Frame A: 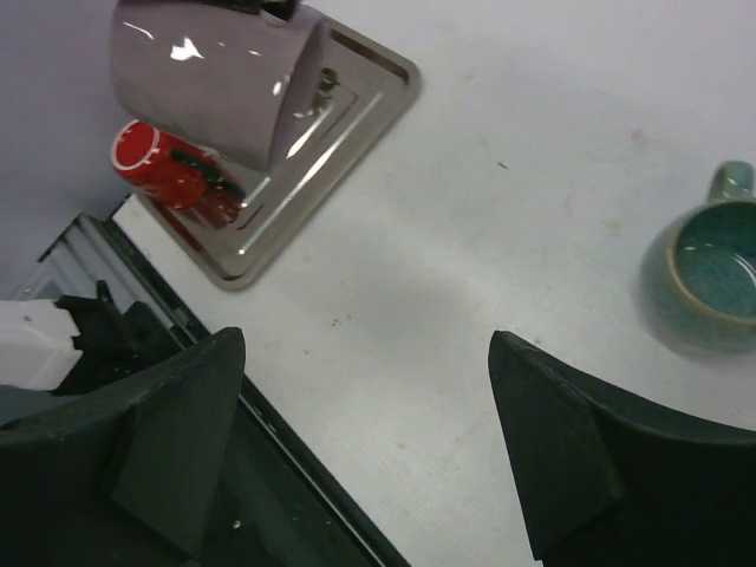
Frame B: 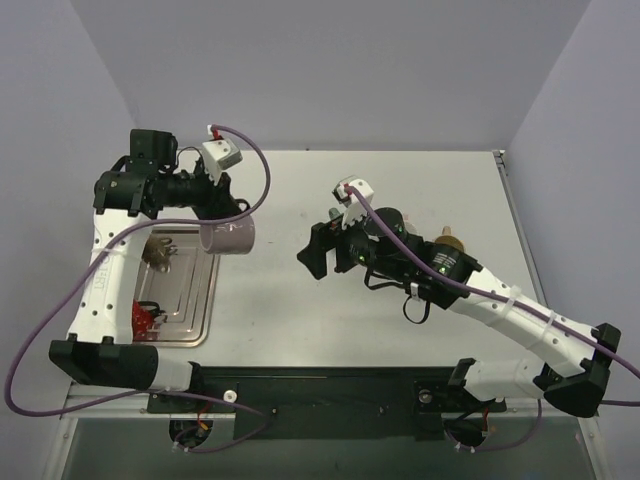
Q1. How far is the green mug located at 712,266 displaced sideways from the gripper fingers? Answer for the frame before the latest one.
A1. right: 0.284m

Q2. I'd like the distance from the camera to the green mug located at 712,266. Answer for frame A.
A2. 0.383m

